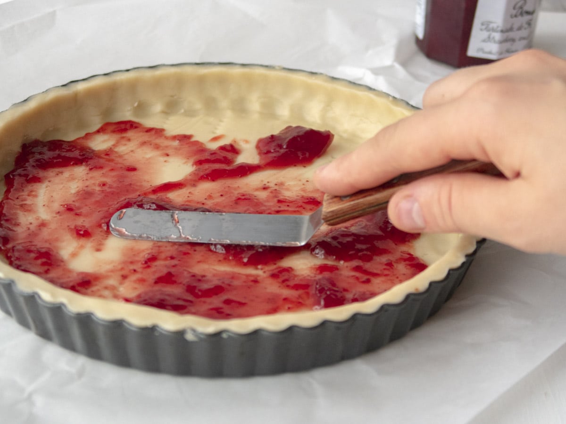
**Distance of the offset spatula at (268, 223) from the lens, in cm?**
Looks like 47 centimetres.

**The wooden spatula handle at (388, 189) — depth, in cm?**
Estimated at 43 centimetres.

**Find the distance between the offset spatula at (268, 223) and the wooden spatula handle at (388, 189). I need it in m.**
Roughly 0.07 metres.

